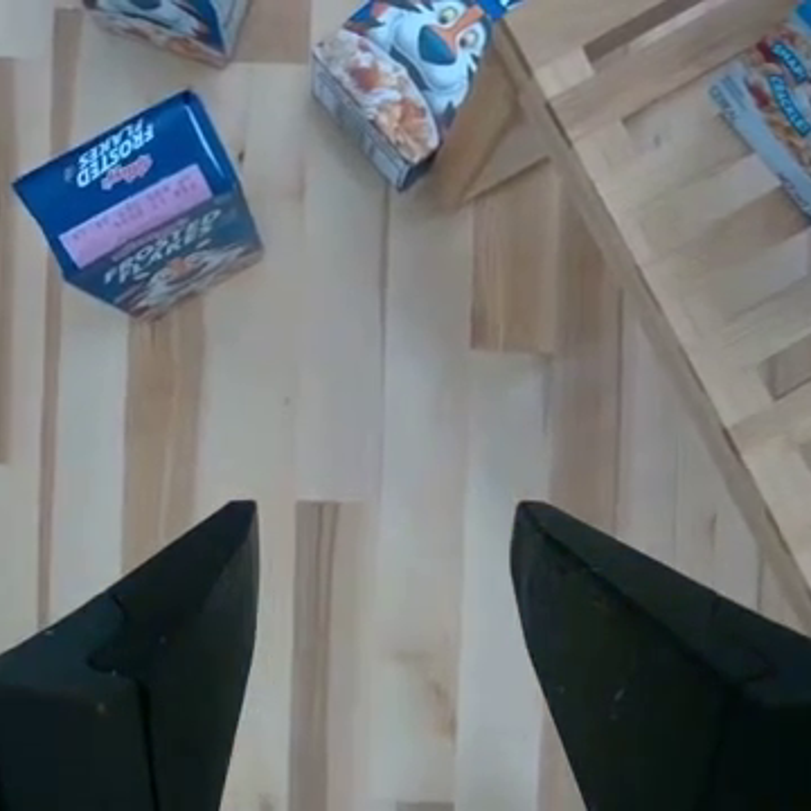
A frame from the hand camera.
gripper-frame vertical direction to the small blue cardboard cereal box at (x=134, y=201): up
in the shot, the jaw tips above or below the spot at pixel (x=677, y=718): above
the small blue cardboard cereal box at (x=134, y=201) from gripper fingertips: 0.179 m
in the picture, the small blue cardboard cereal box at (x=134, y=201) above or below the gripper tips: above
